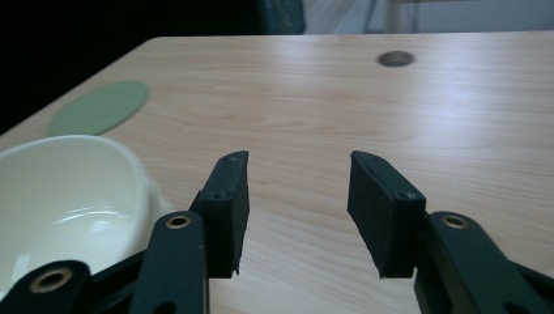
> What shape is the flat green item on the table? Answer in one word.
Round
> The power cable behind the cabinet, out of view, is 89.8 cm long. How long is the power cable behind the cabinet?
The power cable behind the cabinet is 89.8 cm long.
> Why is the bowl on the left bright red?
The bowl on the left isn't red; it's white or cream.
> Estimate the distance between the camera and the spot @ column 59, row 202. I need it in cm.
Approximately 20.4cm.
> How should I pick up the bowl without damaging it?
Grip it gently by the rim and keep it level so it doesn't slip or get knocked.
